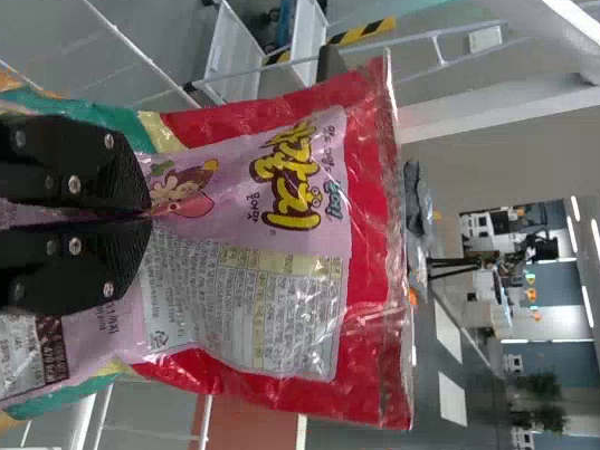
Depth-wise, of the spot at (187, 20) and the spot at (466, 114), the nearer is the spot at (466, 114).
Depth-wise, of the spot at (230, 51) and the spot at (532, 82), the nearer is the spot at (532, 82).
Depth-wise, of the spot at (543, 3) and the spot at (444, 115), the nearer is the spot at (543, 3).
Measured in 3D, the distance from the spot at (230, 51) to the spot at (444, 115) is 2060 mm.
The spot at (515, 11) appears at a camera distance of 167 mm.
Taking depth into account, the spot at (466, 114) and the spot at (543, 3) are 71 mm apart.
